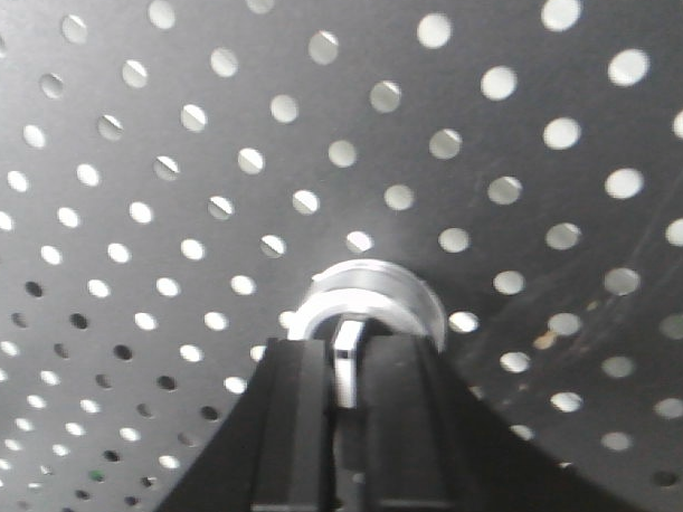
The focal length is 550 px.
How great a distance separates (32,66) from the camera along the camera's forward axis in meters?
0.134

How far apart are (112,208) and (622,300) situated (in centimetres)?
13.0

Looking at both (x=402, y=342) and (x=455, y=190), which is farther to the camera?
(x=455, y=190)

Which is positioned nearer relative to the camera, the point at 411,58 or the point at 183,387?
the point at 411,58

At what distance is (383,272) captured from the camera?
0.430 feet

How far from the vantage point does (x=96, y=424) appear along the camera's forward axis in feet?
0.610

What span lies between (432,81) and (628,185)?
0.048 m

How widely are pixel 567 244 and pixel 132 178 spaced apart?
110mm

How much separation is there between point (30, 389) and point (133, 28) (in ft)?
0.433

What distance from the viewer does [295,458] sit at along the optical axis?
0.078 m

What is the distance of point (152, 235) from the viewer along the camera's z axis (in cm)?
15.1

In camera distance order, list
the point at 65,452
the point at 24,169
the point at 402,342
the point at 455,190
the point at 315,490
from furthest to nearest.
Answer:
the point at 65,452 → the point at 24,169 → the point at 455,190 → the point at 402,342 → the point at 315,490

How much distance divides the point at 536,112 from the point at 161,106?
0.287ft

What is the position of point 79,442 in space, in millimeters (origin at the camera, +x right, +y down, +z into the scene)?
(-89, 63, 194)

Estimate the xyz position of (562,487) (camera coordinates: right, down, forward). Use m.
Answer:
(0.026, 0.027, 0.066)

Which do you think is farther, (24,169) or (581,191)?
(24,169)

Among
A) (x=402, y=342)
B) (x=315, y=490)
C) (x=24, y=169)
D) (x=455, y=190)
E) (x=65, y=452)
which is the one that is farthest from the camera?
(x=65, y=452)

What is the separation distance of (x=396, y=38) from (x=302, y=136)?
1.25 inches

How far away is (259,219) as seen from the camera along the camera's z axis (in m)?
0.145

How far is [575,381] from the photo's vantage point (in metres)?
0.143

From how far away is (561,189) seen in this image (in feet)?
0.397

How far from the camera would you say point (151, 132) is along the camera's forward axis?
140 millimetres

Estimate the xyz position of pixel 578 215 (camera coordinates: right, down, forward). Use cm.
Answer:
(5.4, -0.9, 12.5)
